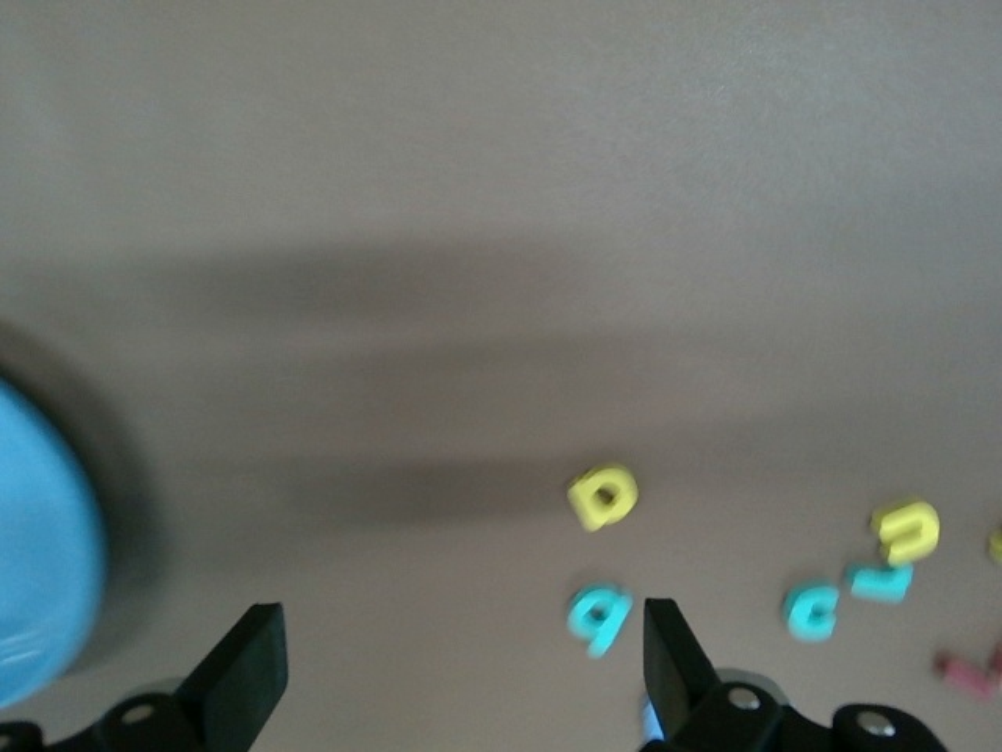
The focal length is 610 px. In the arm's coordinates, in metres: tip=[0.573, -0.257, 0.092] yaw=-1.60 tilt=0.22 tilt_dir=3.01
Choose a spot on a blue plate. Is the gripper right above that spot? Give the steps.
Blue plate: pixel (50, 513)
Going straight down, the gripper lands at: (487, 448)
Offset right in the picture ≈ -0.200 m
Offset up in the picture ≈ -0.027 m
Picture right, in the arm's axes = (cos(yaw), sin(yaw)) = (cos(-1.60), sin(-1.60)) = (-0.029, -1.000)
Picture up, in the arm's axes = (-sin(yaw), cos(yaw)) = (1.000, -0.029)
Move = offset right * picture right + offset up * picture up = -0.200 * (-0.029, -1.000) + (-0.027) * (1.000, -0.029) = (-0.021, 0.201) m
New position = tip + move = (0.573, -0.257) + (-0.021, 0.201) = (0.552, -0.056) m
Distance to move = sqrt((-0.021)^2 + 0.201^2) = 0.202 m
Lined up (within 0.02 m)? 0.202 >= 0.02, so no
